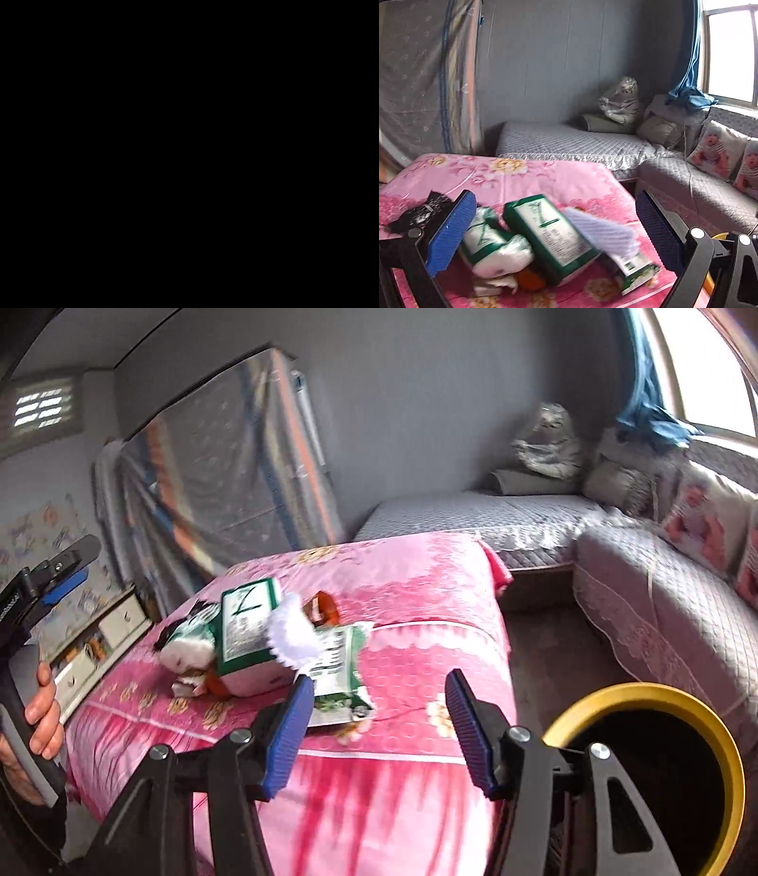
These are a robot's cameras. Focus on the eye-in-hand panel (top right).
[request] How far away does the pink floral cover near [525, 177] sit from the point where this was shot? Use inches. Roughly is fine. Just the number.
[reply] 23
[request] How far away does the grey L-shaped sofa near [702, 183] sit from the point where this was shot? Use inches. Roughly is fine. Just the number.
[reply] 37
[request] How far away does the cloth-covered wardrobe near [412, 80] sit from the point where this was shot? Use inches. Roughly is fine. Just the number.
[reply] 42
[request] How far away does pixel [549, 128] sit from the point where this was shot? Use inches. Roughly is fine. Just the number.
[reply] 71
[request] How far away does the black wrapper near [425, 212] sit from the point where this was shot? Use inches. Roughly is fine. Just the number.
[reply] 12
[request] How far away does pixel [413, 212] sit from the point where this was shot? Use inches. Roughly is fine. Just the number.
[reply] 12
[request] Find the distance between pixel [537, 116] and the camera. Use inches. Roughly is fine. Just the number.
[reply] 79
